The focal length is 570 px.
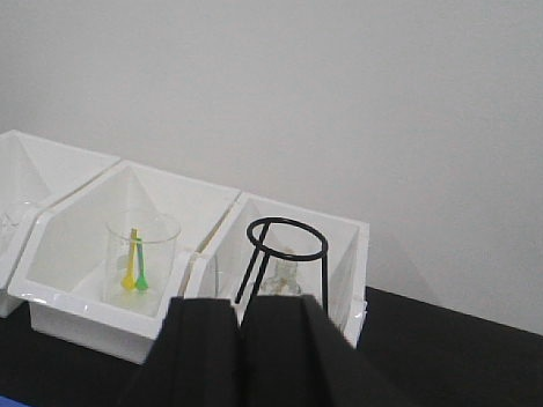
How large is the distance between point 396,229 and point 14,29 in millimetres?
560

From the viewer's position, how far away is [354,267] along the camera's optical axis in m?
0.575

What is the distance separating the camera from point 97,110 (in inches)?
29.72

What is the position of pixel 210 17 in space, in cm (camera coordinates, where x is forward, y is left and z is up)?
(68.0, 7.4, 22.3)

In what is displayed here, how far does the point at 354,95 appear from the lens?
2.228ft

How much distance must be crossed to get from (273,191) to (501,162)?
0.271 meters

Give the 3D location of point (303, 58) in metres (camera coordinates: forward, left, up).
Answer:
(0.675, -0.038, 0.172)

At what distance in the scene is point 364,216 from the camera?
73.1cm

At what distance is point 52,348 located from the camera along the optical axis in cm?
53.9

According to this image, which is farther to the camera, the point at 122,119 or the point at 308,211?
the point at 122,119

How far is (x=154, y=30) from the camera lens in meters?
0.699

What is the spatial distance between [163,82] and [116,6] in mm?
109

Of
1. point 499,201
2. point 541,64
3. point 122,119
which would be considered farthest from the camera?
point 122,119

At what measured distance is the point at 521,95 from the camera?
2.115 feet

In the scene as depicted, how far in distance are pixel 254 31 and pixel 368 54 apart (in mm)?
137

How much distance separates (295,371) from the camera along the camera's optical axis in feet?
0.309

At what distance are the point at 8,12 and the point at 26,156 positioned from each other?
0.193 meters

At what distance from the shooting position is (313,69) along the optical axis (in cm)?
67.8

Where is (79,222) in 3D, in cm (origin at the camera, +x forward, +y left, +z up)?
(59.8, 20.4, -2.0)

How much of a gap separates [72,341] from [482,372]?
1.414 feet

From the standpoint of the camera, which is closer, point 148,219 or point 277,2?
point 277,2

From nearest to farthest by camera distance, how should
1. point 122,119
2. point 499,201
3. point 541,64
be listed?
point 541,64 < point 499,201 < point 122,119

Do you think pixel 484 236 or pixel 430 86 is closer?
pixel 430 86
